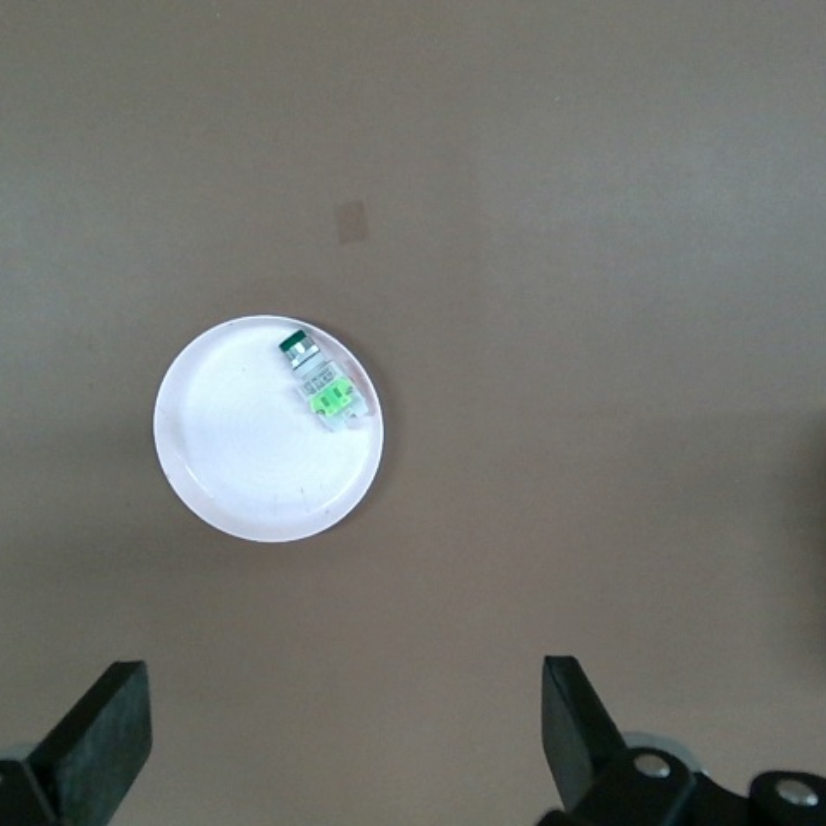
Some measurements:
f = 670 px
1. I need the approach-axis distance from the fingertips to the white plate at (252, 460). (in metres) Reply in plain English.
Looks like 0.396 m.
2. Is the closest approach of the TCP's axis to the white plate at (252, 460) within 0.05 m? (Y/N)
N
